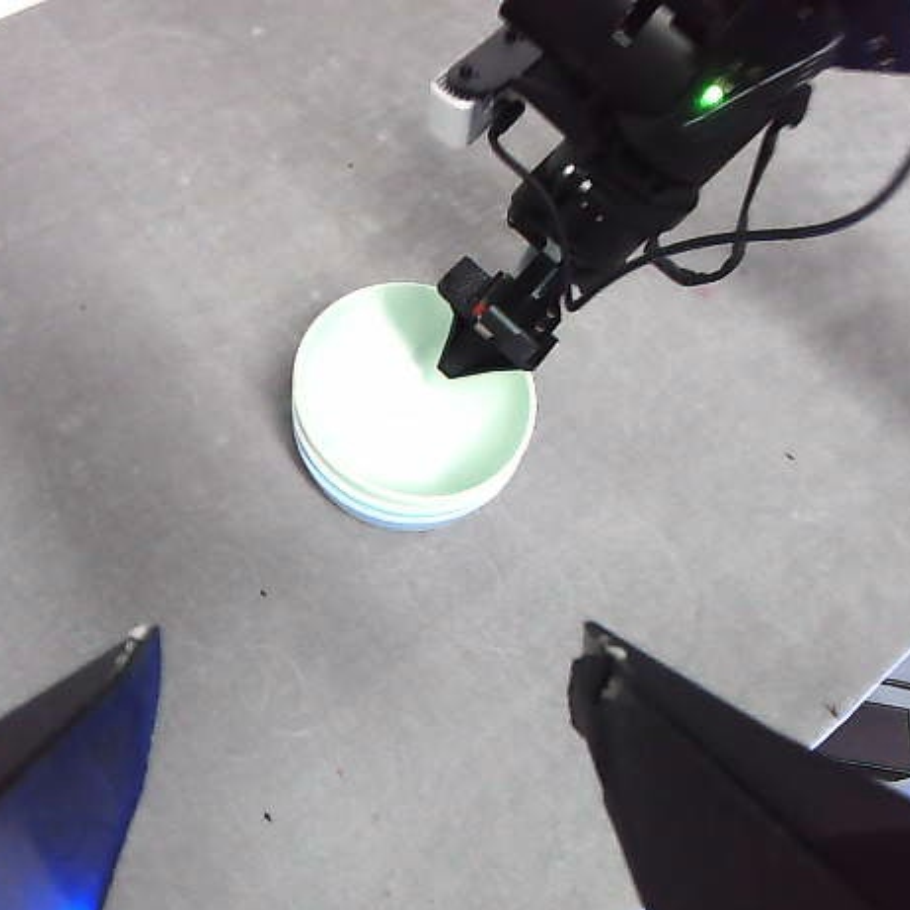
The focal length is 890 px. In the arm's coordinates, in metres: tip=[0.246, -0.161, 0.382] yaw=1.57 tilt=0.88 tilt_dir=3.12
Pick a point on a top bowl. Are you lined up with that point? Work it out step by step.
Top bowl: at (423, 439)
Spot straight below the gripper: (356, 891)
Error right in the image ≈ 0.039 m
Error up in the image ≈ 0.236 m
Image right, in the arm's axes = (cos(yaw), sin(yaw)) = (cos(1.57), sin(1.57)) = (0.001, 1.000)
Image up, in the arm's axes = (-sin(yaw), cos(yaw)) = (-1.000, 0.001)
Move = error right × image right + error up × image up = 0.039 × (0.001, 1.000) + 0.236 × (-1.000, 0.001) = (-0.236, 0.039) m
Target = tip + move = (0.246, -0.161) + (-0.236, 0.039) = (0.010, -0.122) m
Length of the move = √((-0.236)² + 0.039²) = 0.239 m
Lined up (within 0.02 m)? 0.239 ≥ 0.02, so no
